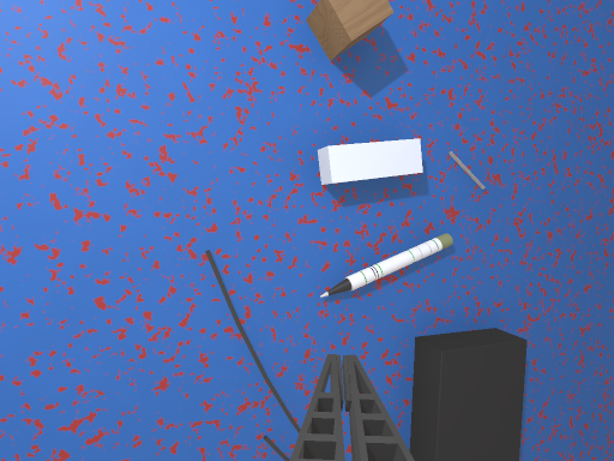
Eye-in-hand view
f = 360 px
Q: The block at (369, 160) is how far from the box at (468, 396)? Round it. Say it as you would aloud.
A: twenty-four centimetres
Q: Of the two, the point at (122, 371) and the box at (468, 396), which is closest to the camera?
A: the point at (122, 371)
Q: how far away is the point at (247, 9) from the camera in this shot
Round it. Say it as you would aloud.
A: twenty-eight centimetres
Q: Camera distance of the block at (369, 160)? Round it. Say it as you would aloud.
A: thirty centimetres
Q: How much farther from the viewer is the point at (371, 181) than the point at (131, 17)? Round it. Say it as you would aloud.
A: seven centimetres
